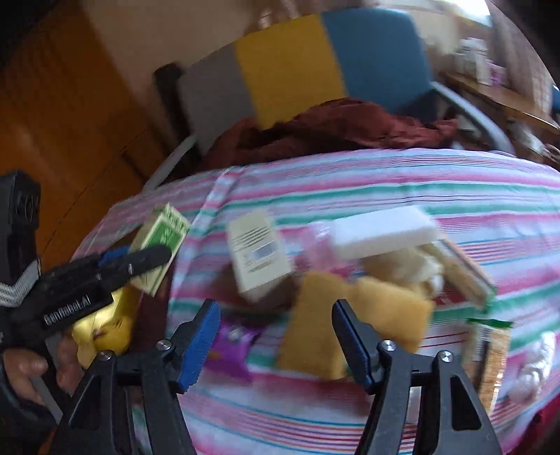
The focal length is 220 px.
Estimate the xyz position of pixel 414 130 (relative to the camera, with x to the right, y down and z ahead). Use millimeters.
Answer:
(310, -253, 356)

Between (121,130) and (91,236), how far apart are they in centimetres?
75.6

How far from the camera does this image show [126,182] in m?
1.064

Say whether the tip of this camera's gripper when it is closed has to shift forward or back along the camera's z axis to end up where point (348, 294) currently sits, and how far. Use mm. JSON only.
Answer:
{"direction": "forward", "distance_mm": 25}

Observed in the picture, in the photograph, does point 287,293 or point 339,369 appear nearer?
point 339,369

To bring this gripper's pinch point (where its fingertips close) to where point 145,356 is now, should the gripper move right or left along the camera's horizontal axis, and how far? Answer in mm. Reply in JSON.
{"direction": "left", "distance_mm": 50}

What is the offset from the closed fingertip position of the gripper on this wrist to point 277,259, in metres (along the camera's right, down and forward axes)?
(0.001, -0.022, 0.070)

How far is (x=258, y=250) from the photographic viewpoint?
213 millimetres

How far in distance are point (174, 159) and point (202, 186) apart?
1.852 ft

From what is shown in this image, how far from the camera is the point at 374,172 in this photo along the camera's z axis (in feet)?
0.980

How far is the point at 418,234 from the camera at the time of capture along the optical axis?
0.150 meters

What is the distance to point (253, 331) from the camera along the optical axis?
0.200m

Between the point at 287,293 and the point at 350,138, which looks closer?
the point at 287,293

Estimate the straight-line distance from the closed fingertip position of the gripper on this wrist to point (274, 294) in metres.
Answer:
0.077

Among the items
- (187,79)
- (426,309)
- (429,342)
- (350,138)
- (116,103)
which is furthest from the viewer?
(116,103)

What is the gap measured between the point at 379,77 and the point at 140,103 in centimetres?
149.2

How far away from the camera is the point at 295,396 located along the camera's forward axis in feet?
0.522

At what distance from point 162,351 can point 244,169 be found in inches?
16.72

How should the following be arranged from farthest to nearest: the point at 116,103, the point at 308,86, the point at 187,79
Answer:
the point at 116,103 > the point at 187,79 > the point at 308,86

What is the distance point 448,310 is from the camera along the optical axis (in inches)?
5.98

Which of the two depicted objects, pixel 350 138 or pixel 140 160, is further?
pixel 140 160

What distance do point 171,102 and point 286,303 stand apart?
48.82 inches

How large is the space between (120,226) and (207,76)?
755 millimetres

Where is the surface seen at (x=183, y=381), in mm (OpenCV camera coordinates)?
(-32, 49, 60)

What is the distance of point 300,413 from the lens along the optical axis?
0.147 m

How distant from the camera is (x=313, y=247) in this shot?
0.710 feet

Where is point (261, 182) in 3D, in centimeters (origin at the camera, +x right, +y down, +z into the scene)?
(-2.4, -11.2, 37.8)
